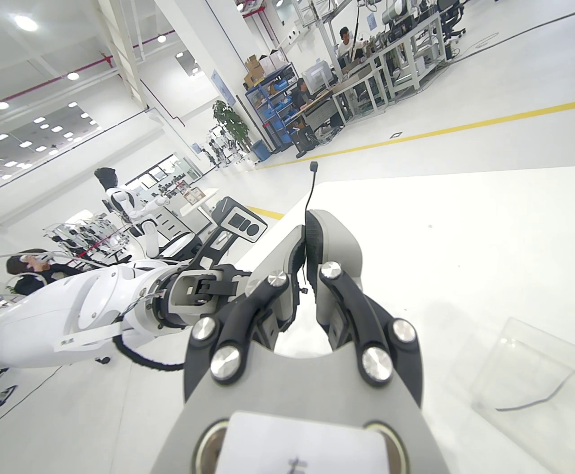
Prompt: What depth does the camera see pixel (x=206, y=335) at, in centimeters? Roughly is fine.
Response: ~7 centimeters.

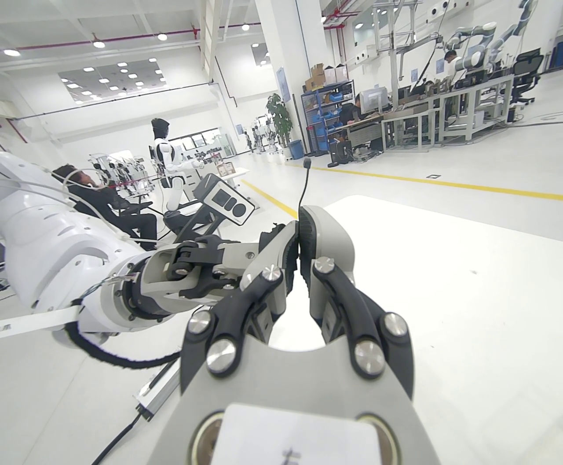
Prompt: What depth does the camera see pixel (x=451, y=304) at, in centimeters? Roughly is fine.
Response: ~33 centimeters.

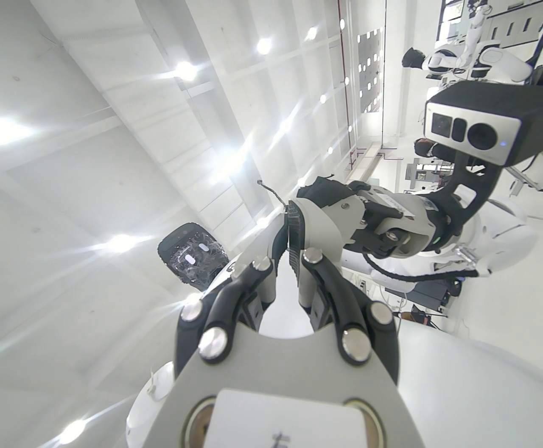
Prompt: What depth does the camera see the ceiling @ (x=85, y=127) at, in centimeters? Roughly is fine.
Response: ~285 centimeters.

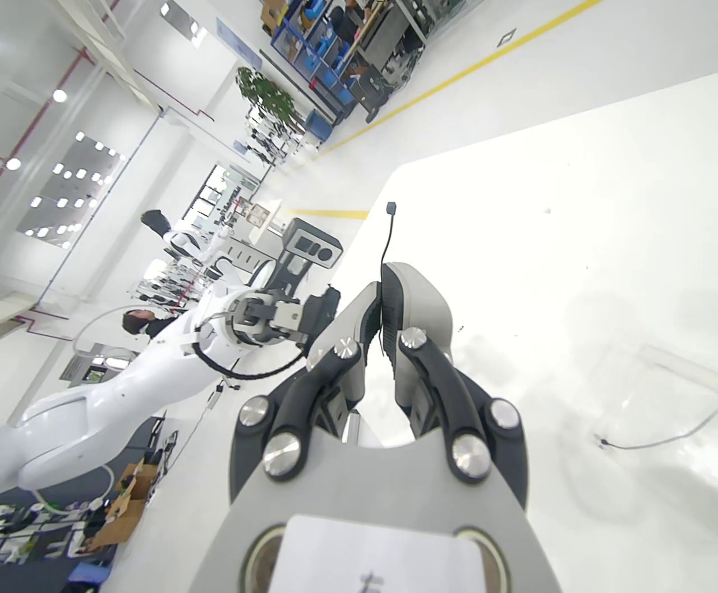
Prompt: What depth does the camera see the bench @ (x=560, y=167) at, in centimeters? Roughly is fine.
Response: ~37 centimeters.

